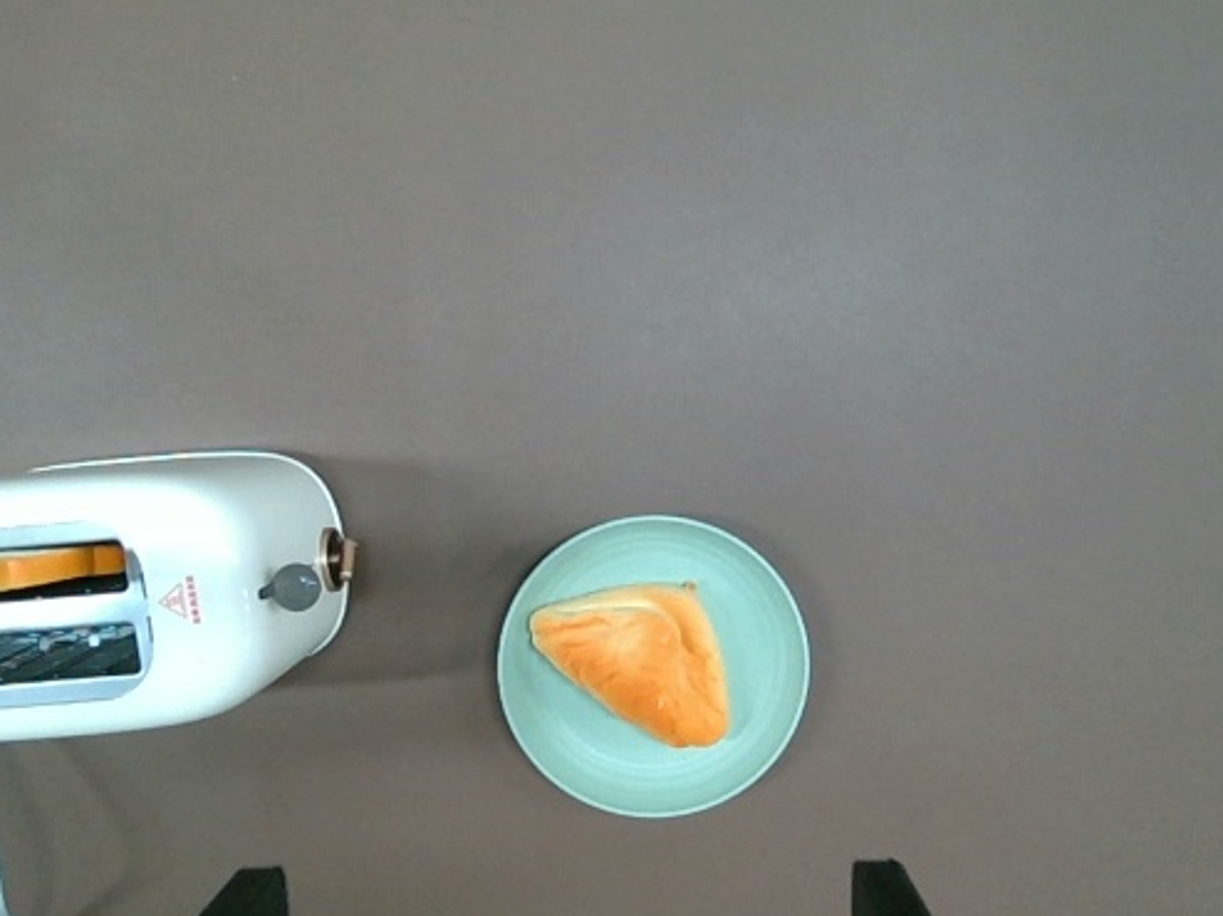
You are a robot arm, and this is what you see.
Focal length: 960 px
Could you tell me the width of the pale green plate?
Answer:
20.2 cm
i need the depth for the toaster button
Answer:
48.2 cm
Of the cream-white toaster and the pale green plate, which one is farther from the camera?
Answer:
the pale green plate
